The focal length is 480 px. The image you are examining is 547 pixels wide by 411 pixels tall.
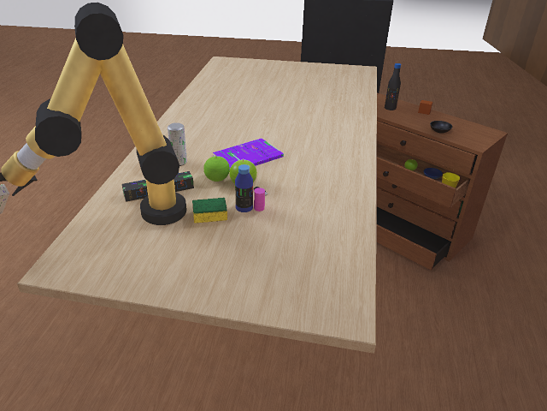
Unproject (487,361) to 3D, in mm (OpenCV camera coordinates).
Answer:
(871, 637, 2045)

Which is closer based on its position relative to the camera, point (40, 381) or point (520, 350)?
point (40, 381)

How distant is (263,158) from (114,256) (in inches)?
24.27

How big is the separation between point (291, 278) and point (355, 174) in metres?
0.532

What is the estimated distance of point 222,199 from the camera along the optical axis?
1.358 meters

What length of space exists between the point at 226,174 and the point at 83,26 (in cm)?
62.2

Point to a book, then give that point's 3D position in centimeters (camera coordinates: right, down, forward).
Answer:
(251,152), at (-7.4, -17.8, 163.8)

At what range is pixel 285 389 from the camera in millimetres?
1895

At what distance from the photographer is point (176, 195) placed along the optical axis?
4.503 feet

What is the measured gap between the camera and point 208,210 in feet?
4.305

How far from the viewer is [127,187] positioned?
139.8 centimetres

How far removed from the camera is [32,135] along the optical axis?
3.474ft

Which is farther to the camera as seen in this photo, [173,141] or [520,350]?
[520,350]

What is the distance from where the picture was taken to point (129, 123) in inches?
45.47

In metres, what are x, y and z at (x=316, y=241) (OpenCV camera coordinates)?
(0.112, 0.093, 1.279)

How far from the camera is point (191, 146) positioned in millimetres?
1689

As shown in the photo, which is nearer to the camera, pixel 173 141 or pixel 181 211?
pixel 181 211

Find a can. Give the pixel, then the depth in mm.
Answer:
(178,141), 1523 mm

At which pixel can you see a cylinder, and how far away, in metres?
(259, 199), 1.359 metres

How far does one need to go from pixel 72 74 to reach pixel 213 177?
1.804ft
